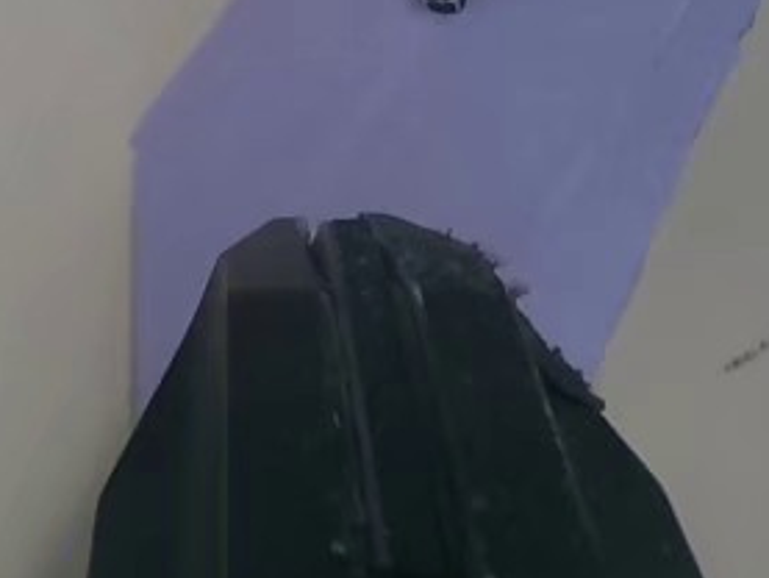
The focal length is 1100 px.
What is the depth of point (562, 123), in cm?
14.2
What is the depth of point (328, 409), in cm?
6.5
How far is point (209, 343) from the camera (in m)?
0.074
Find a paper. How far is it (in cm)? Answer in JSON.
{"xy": [531, 120], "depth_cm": 14.3}
